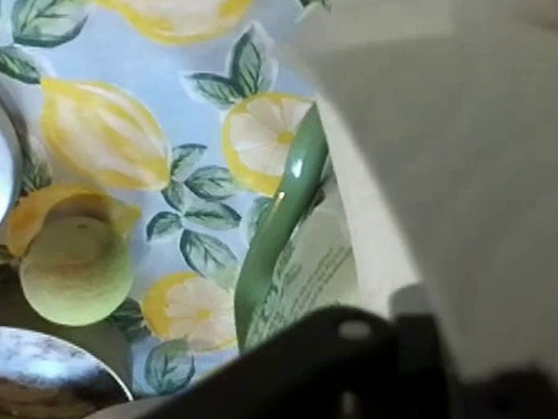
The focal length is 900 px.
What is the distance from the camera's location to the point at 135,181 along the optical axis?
569 millimetres

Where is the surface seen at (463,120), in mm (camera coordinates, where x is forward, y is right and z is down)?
(140, 29, -14)

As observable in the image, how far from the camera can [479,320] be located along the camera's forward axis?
0.395ft

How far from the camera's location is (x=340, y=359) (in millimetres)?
114

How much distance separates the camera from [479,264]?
125 mm

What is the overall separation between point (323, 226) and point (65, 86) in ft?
0.78

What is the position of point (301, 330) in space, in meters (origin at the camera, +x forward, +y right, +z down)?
(0.121, 0.003, 0.016)

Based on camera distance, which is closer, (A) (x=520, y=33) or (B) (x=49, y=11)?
(A) (x=520, y=33)

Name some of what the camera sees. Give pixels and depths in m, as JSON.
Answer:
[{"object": "bin", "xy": [315, 267], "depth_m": 0.355}]

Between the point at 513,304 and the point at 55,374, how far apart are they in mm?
596

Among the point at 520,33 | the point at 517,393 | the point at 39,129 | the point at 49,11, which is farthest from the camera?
the point at 39,129

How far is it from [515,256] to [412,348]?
19mm

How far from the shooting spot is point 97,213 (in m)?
0.59

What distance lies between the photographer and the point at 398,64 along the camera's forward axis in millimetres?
155

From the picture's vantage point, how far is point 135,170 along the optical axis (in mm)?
564

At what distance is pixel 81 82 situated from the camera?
1.730 feet

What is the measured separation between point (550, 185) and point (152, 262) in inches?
19.65

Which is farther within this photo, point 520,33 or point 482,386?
point 520,33
